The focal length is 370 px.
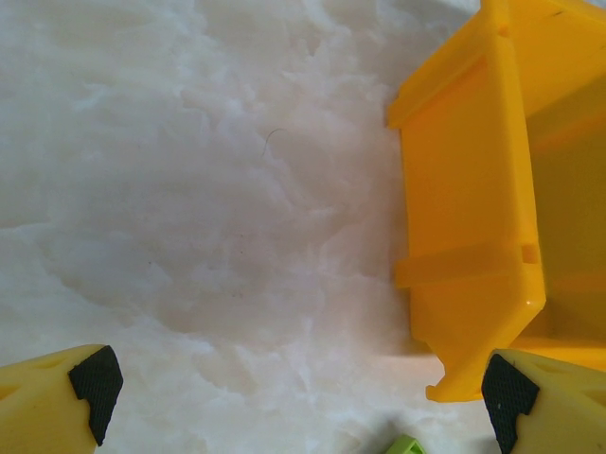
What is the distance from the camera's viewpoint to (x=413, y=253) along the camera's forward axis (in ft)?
0.646

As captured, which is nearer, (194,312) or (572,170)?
(194,312)

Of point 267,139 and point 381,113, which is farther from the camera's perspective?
point 381,113

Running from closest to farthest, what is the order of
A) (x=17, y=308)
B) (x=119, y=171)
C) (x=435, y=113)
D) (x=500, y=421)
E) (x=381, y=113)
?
(x=500, y=421)
(x=17, y=308)
(x=119, y=171)
(x=435, y=113)
(x=381, y=113)

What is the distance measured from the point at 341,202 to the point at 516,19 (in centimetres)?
11.3

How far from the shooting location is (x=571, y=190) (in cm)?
21.8

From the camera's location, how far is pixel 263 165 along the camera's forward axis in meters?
0.184

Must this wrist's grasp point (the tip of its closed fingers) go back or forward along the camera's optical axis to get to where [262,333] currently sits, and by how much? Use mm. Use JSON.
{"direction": "forward", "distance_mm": 72}

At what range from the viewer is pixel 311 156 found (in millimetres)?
194

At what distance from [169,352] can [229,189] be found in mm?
76

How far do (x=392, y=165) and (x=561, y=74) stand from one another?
100mm

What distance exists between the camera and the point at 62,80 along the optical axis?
0.530ft

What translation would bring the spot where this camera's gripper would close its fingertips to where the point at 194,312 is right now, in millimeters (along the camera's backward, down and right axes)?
(-65, 1, -44)

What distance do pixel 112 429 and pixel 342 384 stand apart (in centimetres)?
9.7

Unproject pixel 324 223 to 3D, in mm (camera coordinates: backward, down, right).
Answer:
(-188, -3, 14)

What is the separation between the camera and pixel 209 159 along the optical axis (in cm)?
17.6

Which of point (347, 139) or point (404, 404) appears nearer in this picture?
point (404, 404)

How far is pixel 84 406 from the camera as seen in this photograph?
8.1 centimetres

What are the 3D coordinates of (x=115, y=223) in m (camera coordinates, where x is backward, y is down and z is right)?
(-0.156, -0.003, -0.076)

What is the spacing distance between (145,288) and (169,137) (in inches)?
2.73

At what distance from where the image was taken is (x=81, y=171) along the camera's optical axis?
0.156 meters

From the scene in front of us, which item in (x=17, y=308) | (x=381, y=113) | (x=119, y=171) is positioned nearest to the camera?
(x=17, y=308)

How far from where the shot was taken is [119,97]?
6.63 inches

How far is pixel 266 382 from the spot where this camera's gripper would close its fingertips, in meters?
0.076

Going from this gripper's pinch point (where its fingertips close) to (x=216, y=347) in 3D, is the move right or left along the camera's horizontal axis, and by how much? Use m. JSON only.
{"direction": "left", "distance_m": 0.035}

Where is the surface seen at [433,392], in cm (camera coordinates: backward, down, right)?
(-16.0, 7.0, 5.9)

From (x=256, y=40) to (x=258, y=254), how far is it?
0.117 m
